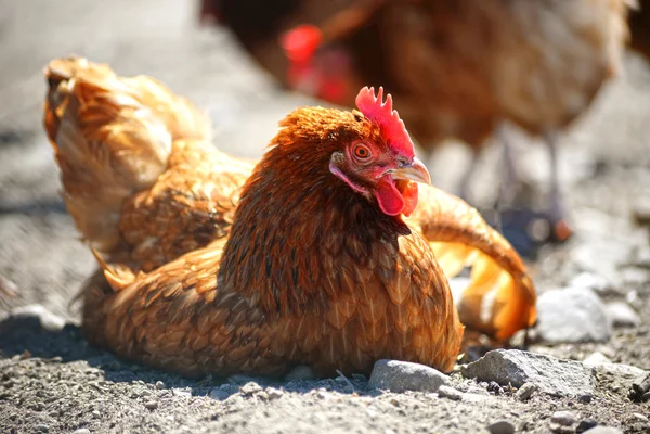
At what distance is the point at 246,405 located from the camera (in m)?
2.49

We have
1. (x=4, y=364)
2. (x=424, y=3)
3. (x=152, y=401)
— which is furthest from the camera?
(x=424, y=3)

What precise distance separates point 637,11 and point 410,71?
1849 millimetres

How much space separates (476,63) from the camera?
18.4 ft

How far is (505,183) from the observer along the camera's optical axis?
20.7ft

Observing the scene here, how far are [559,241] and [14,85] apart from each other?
6.59 m

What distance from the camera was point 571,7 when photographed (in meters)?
5.34

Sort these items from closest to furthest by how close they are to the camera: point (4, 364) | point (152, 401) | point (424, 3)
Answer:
1. point (152, 401)
2. point (4, 364)
3. point (424, 3)

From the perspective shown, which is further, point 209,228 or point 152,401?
point 209,228

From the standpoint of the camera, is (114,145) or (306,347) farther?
(114,145)

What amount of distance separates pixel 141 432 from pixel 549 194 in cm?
399

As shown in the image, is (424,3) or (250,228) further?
(424,3)

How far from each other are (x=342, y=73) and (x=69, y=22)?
20.8 feet

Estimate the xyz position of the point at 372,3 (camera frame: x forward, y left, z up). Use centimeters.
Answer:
(619, -38, 173)

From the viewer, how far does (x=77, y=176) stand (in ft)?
12.2

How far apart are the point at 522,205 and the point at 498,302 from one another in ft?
9.21

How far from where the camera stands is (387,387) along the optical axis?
2604mm

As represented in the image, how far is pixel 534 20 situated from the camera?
210 inches

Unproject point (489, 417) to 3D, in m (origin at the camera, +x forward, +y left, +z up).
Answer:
(2.44, -0.53, -0.64)

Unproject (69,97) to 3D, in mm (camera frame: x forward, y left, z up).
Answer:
(3775, 1266, 594)

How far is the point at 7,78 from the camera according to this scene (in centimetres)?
915

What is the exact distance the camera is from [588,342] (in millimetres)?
3689

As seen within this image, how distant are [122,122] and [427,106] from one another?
309 cm
